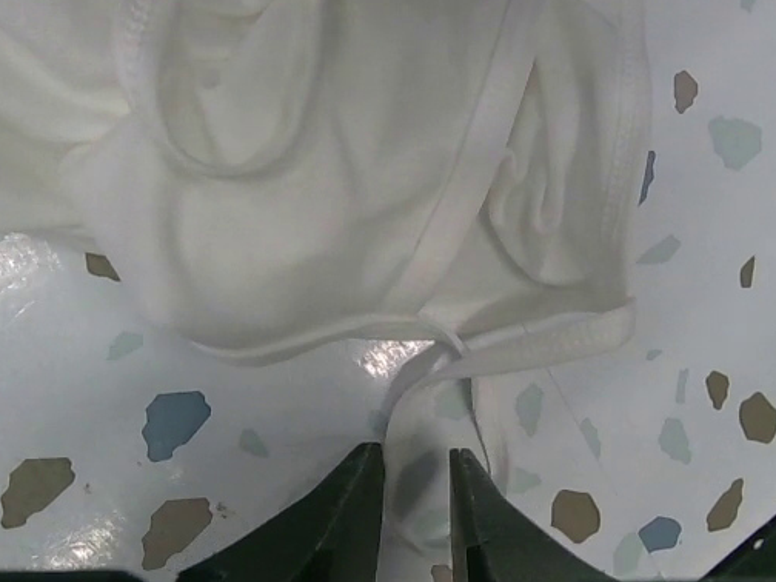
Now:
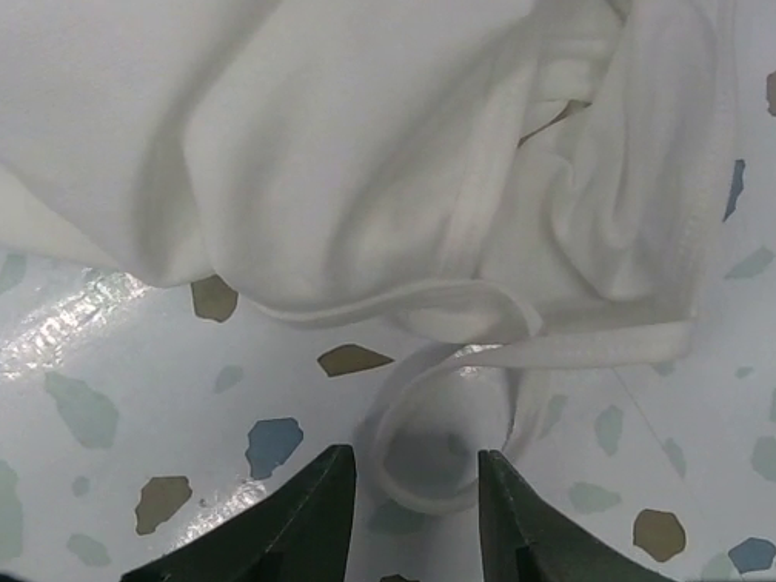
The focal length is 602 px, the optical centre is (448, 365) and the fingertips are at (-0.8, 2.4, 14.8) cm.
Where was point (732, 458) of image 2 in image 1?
[642, 438]
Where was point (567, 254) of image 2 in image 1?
[501, 240]
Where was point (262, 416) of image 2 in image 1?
[163, 389]
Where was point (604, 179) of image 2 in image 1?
[537, 168]
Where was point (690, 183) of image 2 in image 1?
[611, 173]
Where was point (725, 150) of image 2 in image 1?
[640, 142]
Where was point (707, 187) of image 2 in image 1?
[625, 178]
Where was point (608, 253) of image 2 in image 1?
[537, 238]
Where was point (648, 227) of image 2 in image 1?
[575, 213]
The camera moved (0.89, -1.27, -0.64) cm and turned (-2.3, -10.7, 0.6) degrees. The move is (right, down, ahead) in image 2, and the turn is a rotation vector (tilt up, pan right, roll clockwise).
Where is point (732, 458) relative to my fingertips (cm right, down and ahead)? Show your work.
In image 1: (642, 438)
Lens distortion: small
Corrected for the turn = (642, 438) rotated by (2.3, 10.7, -0.6) degrees = (775, 416)
Shift in x = 775 - 732 = 43 px
Pixels from centre = 775 - 448 = 327 px
Depth = (focal length × move right - pixels from centre × move ahead) / shift = (602 × 0.89 - 327 × (-0.64)) / 43 = (535.78 - (-209.28)) / 43 = 745.06 / 43 = 17.3 cm
Right of the camera = (x - centre x) × depth / focal length = (732 - 448) × 17.3 / 602 = 8.2 cm
Down from the camera = (y - centre y) × depth / focal length = (458 - 365) × 17.3 / 602 = 2.7 cm
From the fingertips = (right, down, depth) - fingertips = (8.2, 2.7, 17.3) - (-0.8, 2.4, 14.8) = (9.0, 0.3, 2.5) cm
Between the fingers? no
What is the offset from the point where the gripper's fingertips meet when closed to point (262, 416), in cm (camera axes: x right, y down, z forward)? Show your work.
In image 1: (163, 389)
Lens distortion: small
Corrected for the turn = (163, 389) rotated by (2.3, 10.7, -0.6) degrees = (291, 366)
Shift in y = 366 - 416 = -50 px
Pixels from centre = 366 - 365 = 1 px
Depth = (focal length × move down - pixels from centre × move ahead) / shift = (602 × (-1.27) - 1 × (-0.64)) / (-50) = (-764.54 - (-0.64)) / (-50) = -763.9 / (-50) = 15.3 cm
Right of the camera = (x - centre x) × depth / focal length = (262 - 448) × 15.3 / 602 = -4.7 cm
Down from the camera = (y - centre y) × depth / focal length = (416 - 365) × 15.3 / 602 = 1.3 cm
From the fingertips = (right, down, depth) - fingertips = (-4.7, 1.3, 15.3) - (-0.8, 2.4, 14.8) = (-3.9, -1.1, 0.5) cm
Between the fingers? maybe
